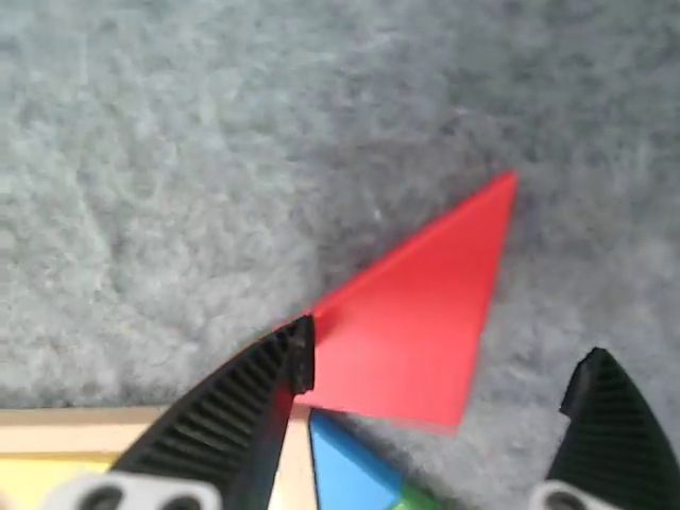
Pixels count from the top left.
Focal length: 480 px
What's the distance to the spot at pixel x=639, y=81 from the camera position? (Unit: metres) 0.111 metres
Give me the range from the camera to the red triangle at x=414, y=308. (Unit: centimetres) 12.4 centimetres
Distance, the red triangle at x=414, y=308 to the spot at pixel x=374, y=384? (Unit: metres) 0.025 metres
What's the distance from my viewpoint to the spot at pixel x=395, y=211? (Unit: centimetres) 12.6 centimetres
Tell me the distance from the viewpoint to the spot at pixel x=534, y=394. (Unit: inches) 5.4 inches
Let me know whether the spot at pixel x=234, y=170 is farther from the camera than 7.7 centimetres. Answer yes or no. yes
